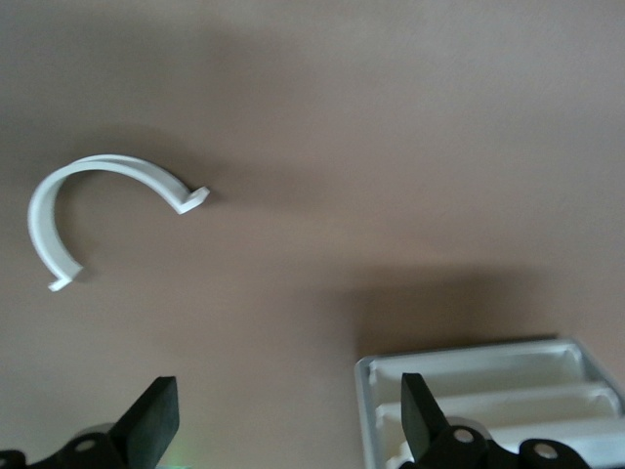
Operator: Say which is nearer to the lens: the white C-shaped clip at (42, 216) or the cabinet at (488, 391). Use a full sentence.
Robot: Of the white C-shaped clip at (42, 216) and the cabinet at (488, 391), nearest the camera position is the white C-shaped clip.
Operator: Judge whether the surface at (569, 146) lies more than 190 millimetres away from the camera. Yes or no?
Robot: yes
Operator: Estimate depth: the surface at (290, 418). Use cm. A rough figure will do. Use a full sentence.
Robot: From where the picture was taken, the surface at (290, 418) is about 55 centimetres away.
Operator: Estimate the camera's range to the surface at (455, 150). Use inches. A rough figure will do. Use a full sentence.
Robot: From where the picture was taken, the surface at (455, 150) is about 14 inches away.
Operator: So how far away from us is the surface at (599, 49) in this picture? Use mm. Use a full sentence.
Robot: The surface at (599, 49) has a depth from the camera of 321 millimetres.
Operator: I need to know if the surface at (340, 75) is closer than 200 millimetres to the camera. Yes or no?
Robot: no
